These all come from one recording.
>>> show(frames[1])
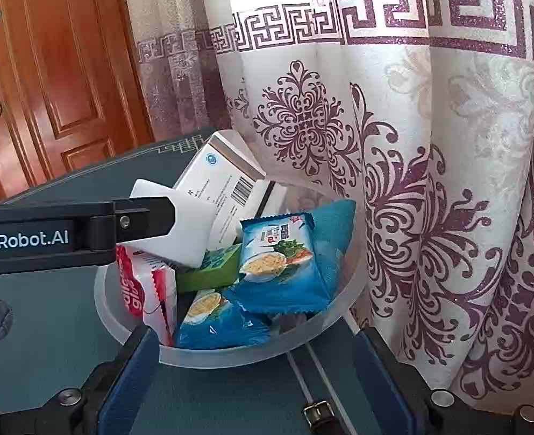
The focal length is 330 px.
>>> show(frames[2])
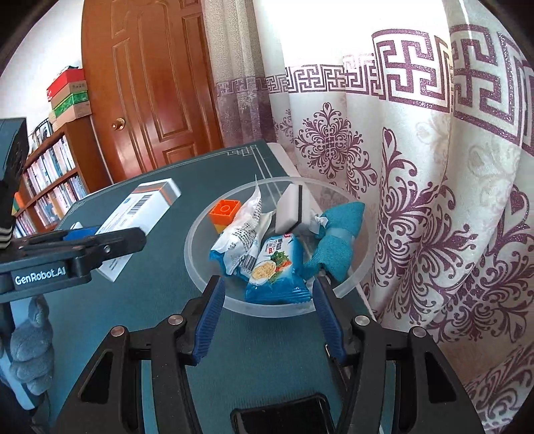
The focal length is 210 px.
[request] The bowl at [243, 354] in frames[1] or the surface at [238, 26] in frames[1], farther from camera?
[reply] the surface at [238, 26] in frames[1]
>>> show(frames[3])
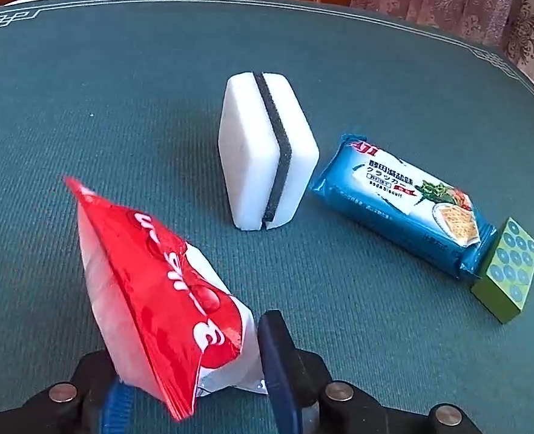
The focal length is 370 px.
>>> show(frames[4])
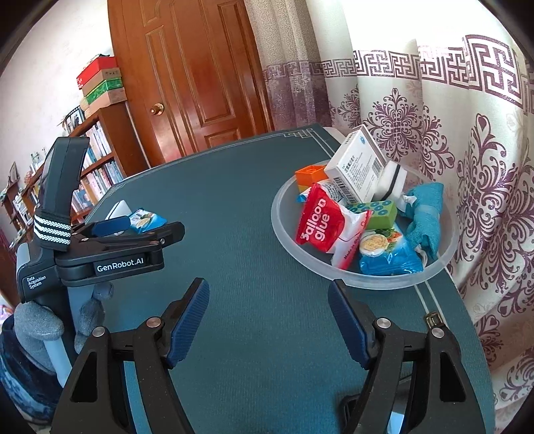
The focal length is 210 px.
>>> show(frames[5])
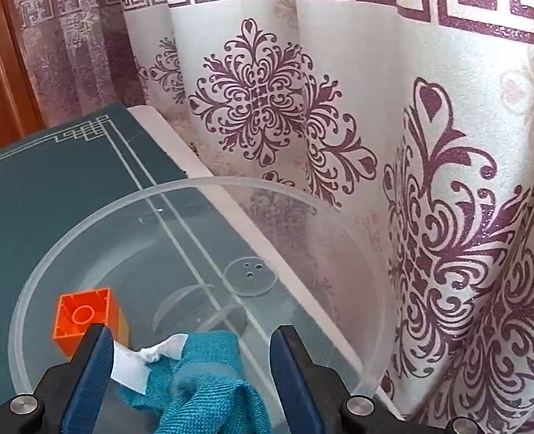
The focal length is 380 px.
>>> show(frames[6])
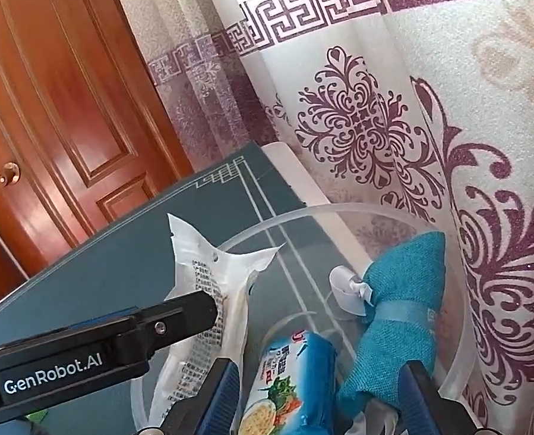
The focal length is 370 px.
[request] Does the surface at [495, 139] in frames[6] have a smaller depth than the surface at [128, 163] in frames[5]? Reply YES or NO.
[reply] YES
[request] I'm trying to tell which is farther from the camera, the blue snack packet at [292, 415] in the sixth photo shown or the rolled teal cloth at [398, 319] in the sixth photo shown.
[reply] the rolled teal cloth
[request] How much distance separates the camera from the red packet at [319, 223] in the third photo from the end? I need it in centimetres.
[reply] 19.3 cm
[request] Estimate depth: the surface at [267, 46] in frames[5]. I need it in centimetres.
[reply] 31.6 cm
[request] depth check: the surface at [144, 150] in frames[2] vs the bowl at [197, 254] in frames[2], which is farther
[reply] the surface at [144, 150] in frames[2]
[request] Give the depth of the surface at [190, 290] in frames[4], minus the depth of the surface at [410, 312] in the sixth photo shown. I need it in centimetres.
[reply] -7.2 cm
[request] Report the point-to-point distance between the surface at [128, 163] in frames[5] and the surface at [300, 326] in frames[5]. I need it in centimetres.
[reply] 27.0 cm
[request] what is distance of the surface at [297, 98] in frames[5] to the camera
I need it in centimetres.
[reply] 34.9 cm
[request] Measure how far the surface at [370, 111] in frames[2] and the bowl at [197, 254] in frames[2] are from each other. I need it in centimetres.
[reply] 25.1 cm
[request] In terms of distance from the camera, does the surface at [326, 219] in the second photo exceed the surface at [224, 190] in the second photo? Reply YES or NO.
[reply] NO
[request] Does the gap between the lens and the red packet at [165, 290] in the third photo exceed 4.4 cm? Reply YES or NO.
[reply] YES
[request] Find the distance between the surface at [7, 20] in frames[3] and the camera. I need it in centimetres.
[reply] 27.8 cm
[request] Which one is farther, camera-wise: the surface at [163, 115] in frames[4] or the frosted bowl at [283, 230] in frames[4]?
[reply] the surface at [163, 115] in frames[4]
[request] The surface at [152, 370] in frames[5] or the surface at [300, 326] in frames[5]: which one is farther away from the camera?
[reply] the surface at [300, 326] in frames[5]
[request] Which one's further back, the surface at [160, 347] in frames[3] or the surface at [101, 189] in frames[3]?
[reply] the surface at [101, 189] in frames[3]
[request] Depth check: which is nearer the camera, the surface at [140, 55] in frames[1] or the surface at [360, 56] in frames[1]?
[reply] the surface at [360, 56] in frames[1]
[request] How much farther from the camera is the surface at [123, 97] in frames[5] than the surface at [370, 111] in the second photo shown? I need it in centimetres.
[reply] 37.1 cm
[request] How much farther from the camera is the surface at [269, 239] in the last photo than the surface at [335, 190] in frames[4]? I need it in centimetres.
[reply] 9.6 cm
